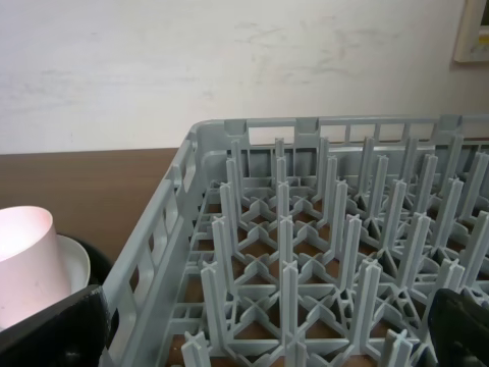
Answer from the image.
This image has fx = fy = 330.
fingertip-to-pink cup distance: 244 millimeters
